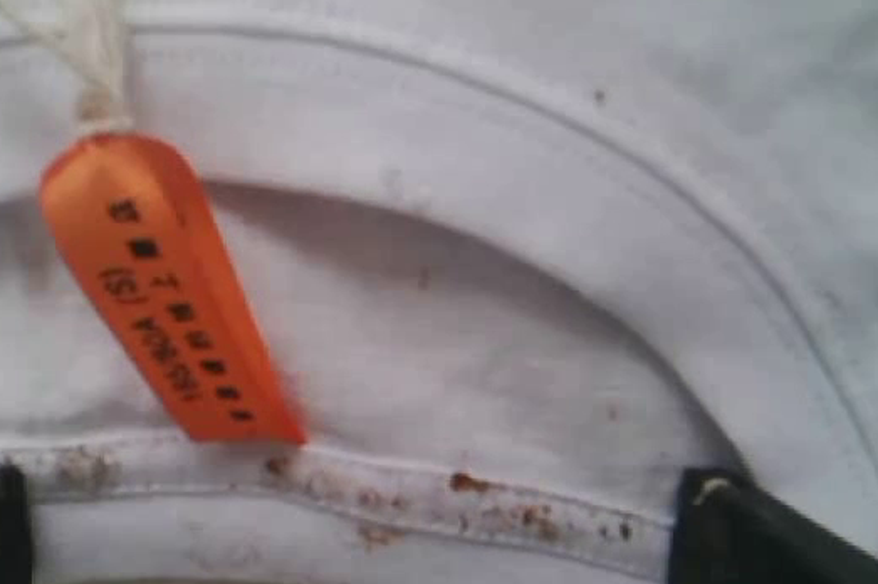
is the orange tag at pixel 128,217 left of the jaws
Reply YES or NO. YES
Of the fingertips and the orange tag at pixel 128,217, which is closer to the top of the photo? the orange tag at pixel 128,217
